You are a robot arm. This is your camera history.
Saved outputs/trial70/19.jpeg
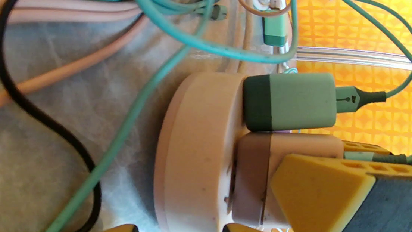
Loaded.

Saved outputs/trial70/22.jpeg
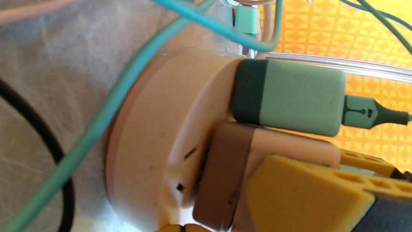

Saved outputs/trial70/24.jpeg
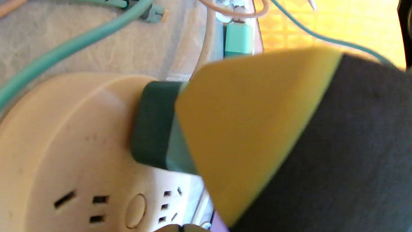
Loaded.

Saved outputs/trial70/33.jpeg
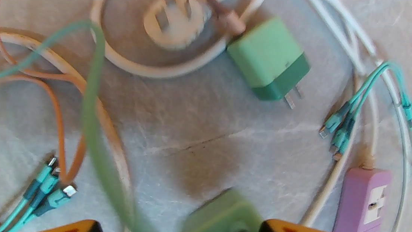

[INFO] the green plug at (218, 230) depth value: 10.8 centimetres.
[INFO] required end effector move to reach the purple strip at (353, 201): Right 16.7 centimetres; down 6.7 centimetres; forward 3.9 centimetres.
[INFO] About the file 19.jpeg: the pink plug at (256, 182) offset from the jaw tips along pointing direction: 0.8 centimetres.
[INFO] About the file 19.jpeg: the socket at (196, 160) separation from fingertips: 2.9 centimetres.
